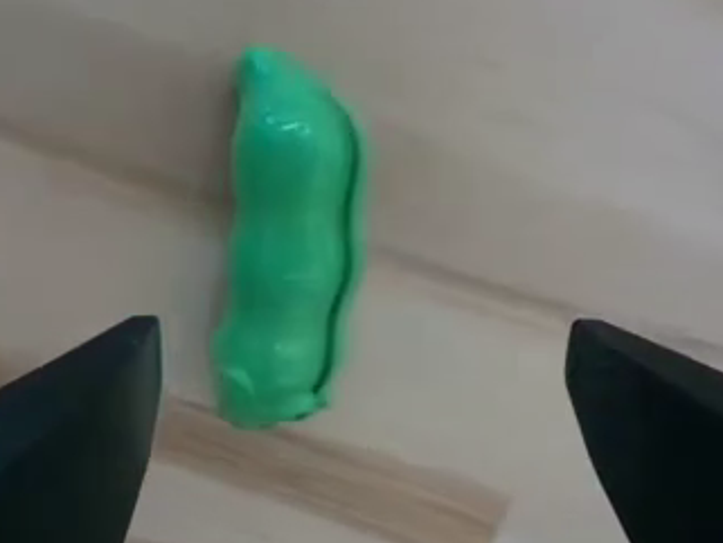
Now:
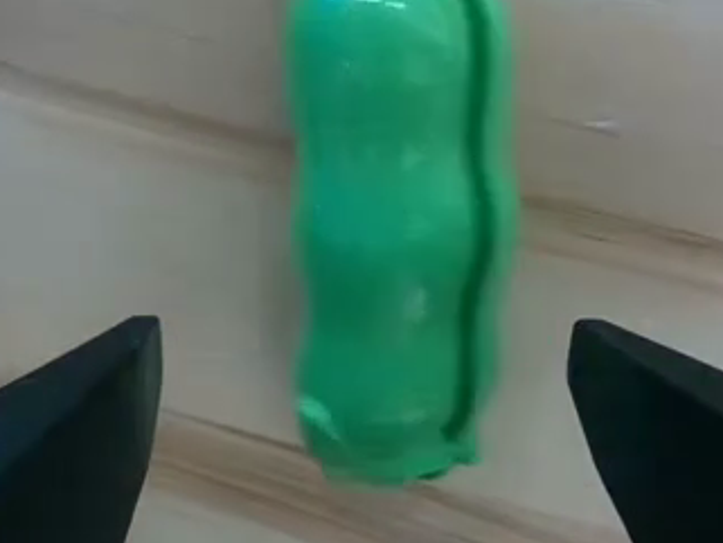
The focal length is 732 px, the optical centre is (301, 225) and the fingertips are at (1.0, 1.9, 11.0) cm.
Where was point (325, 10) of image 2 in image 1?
[266, 133]
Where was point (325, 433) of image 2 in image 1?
[246, 390]
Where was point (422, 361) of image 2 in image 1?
[304, 346]
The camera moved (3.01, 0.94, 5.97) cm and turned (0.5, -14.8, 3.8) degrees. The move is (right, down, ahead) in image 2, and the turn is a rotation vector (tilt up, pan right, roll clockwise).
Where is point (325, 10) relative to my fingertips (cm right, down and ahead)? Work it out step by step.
In image 1: (266, 133)
Lens distortion: small
Without the rotation = (266, 133) rotated by (-0.5, 14.8, -3.8) degrees = (451, 134)
Disparity in x = 451 − 325 = 126 px
Pixels from centre = 451 − 301 = 150 px
Depth = (focal length × move right − pixels from centre × move ahead) / disparity = (732 × 3.01 − 150 × 5.97) / 126 = (2203.32 − 895.5) / 126 = 1307.82 / 126 = 10.4 cm
Right of the camera = (x − centre x) × depth / focal length = (325 − 301) × 10.4 / 732 = 0.3 cm
Down from the camera = (y − centre y) × depth / focal length = (10 − 225) × 10.4 / 732 = -3.1 cm
From the fingertips = (right, down, depth) − fingertips = (0.3, -3.1, 10.4) − (1.0, 1.9, 11.0) = (-0.7, -5.0, -0.6) cm
Between the fingers? no
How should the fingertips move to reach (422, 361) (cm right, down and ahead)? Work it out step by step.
In image 1: (304, 346)
Lens distortion: small
Without the rotation = (304, 346) rotated by (-0.5, 14.8, -3.8) degrees = (506, 350)
Disparity in x = 506 − 422 = 84 px
Pixels from centre = 506 − 301 = 205 px
Depth = (focal length × move right − pixels from centre × move ahead) / disparity = (732 × 3.01 − 205 × 5.97) / 84 = (2203.32 − 1223.85) / 84 = 979.47 / 84 = 11.7 cm
Right of the camera = (x − centre x) × depth / focal length = (422 − 301) × 11.7 / 732 = 1.9 cm
Down from the camera = (y − centre y) × depth / focal length = (361 − 225) × 11.7 / 732 = 2.2 cm
From the fingertips = (right, down, depth) − fingertips = (1.9, 2.2, 11.7) − (1.0, 1.9, 11.0) = (0.9, 0.3, 0.7) cm
Between the fingers? maybe
